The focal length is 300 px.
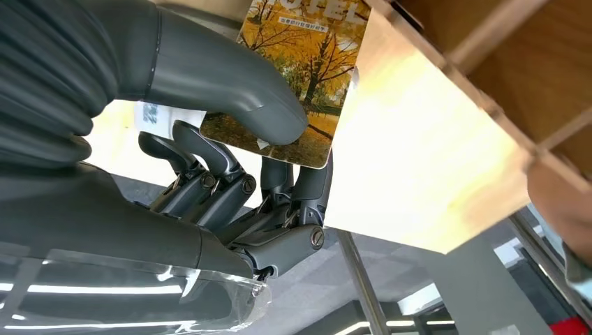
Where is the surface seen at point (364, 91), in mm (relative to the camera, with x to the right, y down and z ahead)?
(53, -61, 231)

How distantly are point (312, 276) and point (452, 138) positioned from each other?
210.1cm

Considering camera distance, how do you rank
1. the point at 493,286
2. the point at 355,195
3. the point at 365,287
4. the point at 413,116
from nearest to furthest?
1. the point at 413,116
2. the point at 355,195
3. the point at 493,286
4. the point at 365,287

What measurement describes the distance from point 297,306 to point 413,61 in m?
2.672

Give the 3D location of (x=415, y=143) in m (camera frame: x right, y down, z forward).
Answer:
(0.116, -0.027, 0.290)

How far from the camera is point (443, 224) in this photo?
0.437 m

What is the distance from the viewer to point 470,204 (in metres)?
0.411

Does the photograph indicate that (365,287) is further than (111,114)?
Yes

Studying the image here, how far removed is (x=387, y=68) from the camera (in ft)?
0.722

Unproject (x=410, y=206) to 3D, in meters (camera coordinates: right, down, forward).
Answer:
(0.145, 0.044, 0.376)

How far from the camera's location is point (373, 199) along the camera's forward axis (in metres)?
0.343

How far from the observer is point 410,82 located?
0.235 meters

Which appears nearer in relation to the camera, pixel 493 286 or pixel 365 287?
pixel 493 286

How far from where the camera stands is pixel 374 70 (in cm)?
21.9

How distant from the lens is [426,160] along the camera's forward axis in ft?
1.030

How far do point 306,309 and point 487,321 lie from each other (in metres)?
2.093

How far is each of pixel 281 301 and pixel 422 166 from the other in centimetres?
239.1

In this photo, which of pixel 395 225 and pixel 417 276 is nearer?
pixel 395 225

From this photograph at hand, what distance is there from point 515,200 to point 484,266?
55.9cm

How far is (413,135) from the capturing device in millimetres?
281

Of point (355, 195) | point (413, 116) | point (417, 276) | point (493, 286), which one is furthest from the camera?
point (417, 276)

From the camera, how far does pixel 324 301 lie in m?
2.662

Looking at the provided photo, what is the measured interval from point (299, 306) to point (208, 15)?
2710 millimetres
